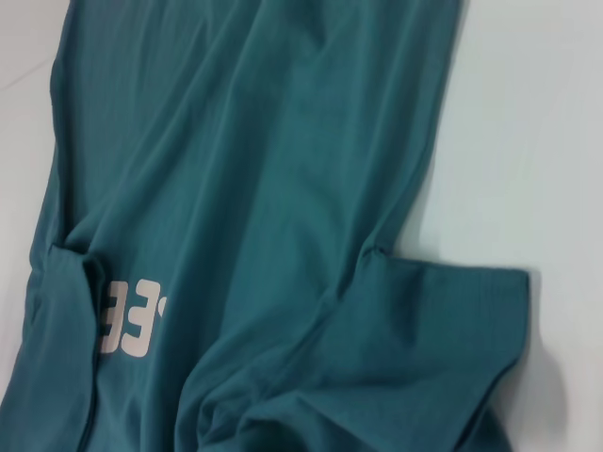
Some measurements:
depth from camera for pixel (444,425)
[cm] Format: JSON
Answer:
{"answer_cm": 21.8}
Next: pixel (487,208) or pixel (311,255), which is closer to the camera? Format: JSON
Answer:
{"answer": "pixel (487,208)"}
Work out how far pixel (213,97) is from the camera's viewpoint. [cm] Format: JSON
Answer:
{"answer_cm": 41.6}
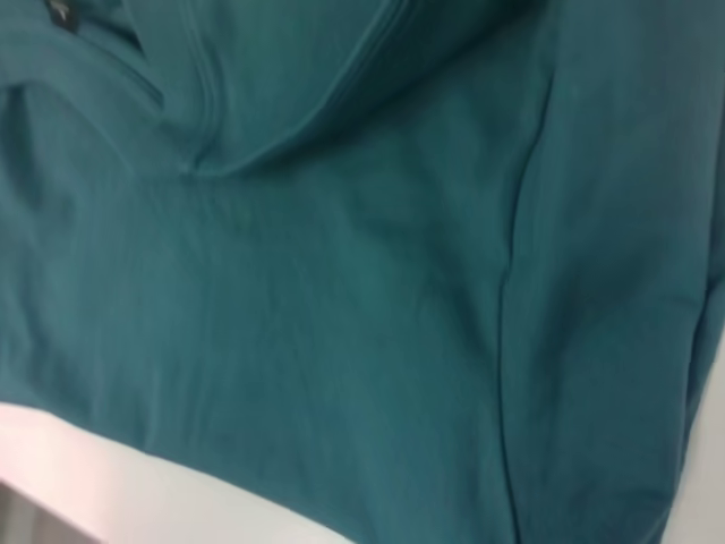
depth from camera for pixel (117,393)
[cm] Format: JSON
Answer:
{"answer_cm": 32.3}
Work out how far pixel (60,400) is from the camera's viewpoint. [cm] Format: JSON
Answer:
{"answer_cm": 34.0}
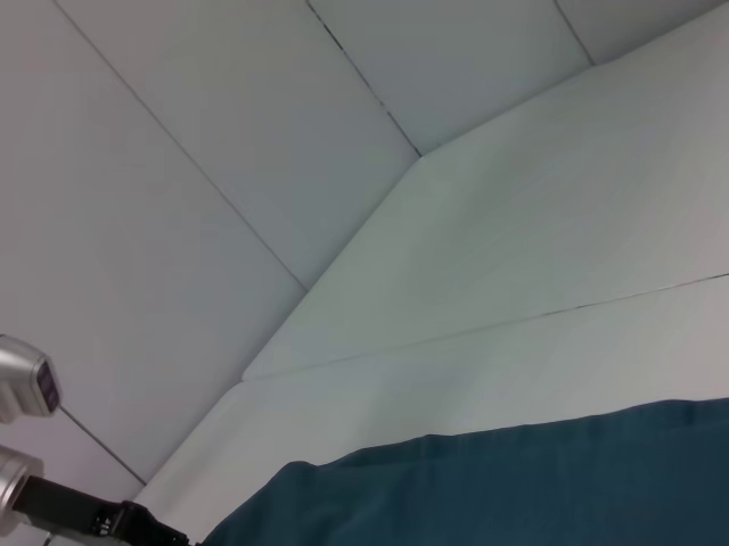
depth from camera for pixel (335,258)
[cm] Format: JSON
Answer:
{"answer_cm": 116.9}
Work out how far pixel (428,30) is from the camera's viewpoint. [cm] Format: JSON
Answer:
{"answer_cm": 111.6}
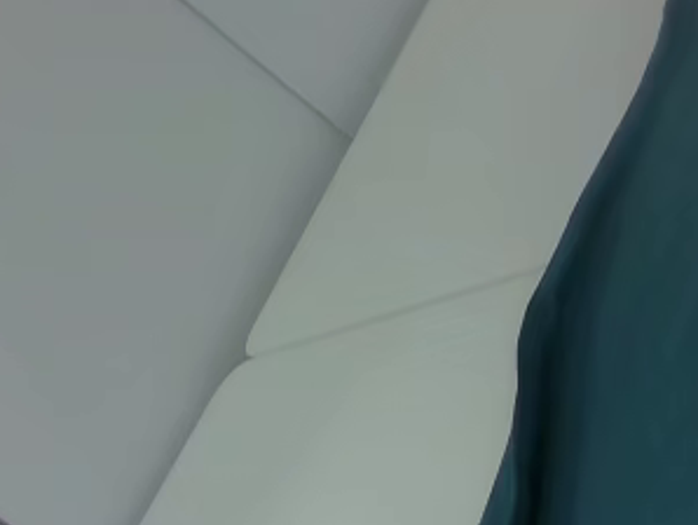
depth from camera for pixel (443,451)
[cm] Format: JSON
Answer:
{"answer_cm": 66.0}
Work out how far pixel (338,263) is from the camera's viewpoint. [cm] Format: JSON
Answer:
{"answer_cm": 92.4}
